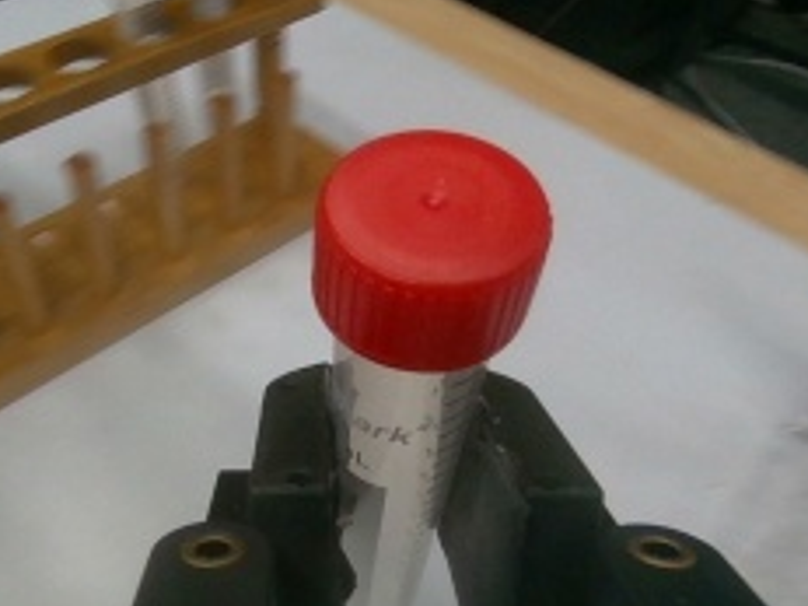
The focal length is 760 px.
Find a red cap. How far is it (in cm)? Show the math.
Pixel: (435, 208)
Edges: (433, 131), (433, 369)
Span in pixels = 369 − 131 = 238 px
True span ≈ 1.7 cm
Depth = focal length × true span ÷ span in pixels = 760 × 1.7 ÷ 238 = 5.4 cm
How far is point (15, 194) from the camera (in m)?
0.356
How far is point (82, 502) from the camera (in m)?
0.253
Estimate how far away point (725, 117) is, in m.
1.566
